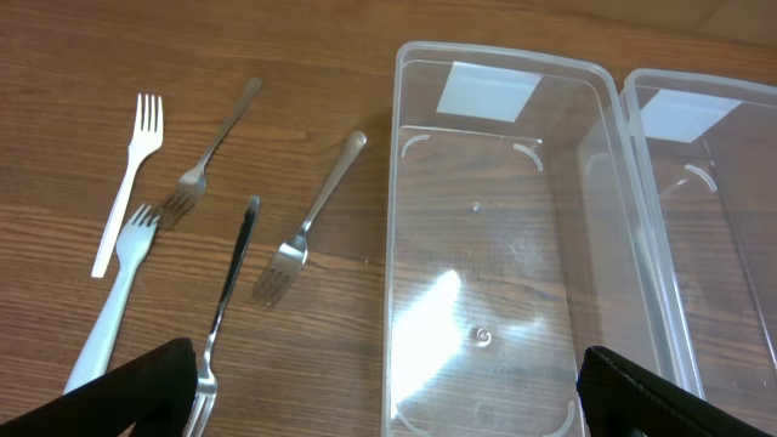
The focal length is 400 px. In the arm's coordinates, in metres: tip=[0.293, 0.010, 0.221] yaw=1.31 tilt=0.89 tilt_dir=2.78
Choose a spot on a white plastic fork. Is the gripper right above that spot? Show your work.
White plastic fork: at (149, 117)
Where the gripper would land: (350, 384)
Gap right in the picture ~ -0.202 m
Gap up in the picture ~ 0.233 m
Picture right, in the arm's axes = (cos(yaw), sin(yaw)) = (cos(1.31), sin(1.31)) = (0.258, 0.966)
Picture up, in the arm's axes = (-sin(yaw), cos(yaw)) = (-0.966, 0.258)
Move = gap right * picture right + gap up * picture up = -0.202 * (0.258, 0.966) + 0.233 * (-0.966, 0.258) = (-0.277, -0.135) m
Target = tip + move = (0.293, 0.010) + (-0.277, -0.135) = (0.016, -0.125) m
Distance to move = sqrt((-0.277)**2 + (-0.135)**2) = 0.308 m
Lined up (within 0.02 m)? 0.308 >= 0.02, so no
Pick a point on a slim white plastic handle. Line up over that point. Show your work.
Slim white plastic handle: at (134, 163)
Where the gripper would land: (350, 384)
Gap right in the picture ~ -0.203 m
Gap up in the picture ~ 0.181 m
Picture right, in the arm's axes = (cos(yaw), sin(yaw)) = (cos(1.31), sin(1.31)) = (0.258, 0.966)
Picture up, in the arm's axes = (-sin(yaw), cos(yaw)) = (-0.966, 0.258)
Move = gap right * picture right + gap up * picture up = -0.203 * (0.258, 0.966) + 0.181 * (-0.966, 0.258) = (-0.227, -0.149) m
Target = tip + move = (0.293, 0.010) + (-0.227, -0.149) = (0.066, -0.139) m
Distance to move = sqrt((-0.227)**2 + (-0.149)**2) = 0.272 m
Already lined up (within 0.02 m)? 0.272 >= 0.02, so no
